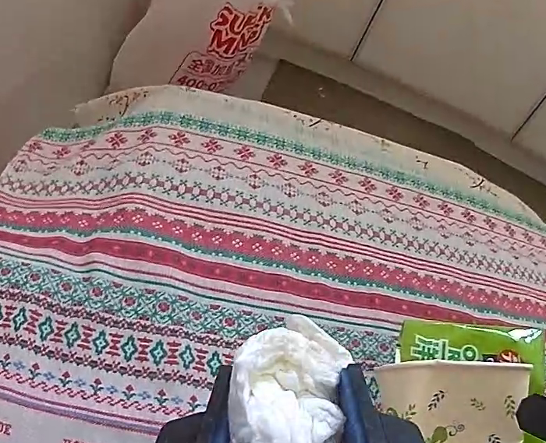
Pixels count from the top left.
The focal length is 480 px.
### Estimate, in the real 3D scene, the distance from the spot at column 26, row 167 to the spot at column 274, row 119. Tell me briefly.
approx 9.1 inches

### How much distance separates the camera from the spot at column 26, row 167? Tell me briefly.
About 14.8 inches from the camera.

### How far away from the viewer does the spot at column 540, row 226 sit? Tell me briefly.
19.5 inches, roughly.

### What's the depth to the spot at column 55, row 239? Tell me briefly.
Maybe 12.3 inches.

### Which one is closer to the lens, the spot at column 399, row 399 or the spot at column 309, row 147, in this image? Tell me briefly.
Going with the spot at column 399, row 399.

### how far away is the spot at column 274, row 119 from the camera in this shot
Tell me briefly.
Somewhere near 17.9 inches.

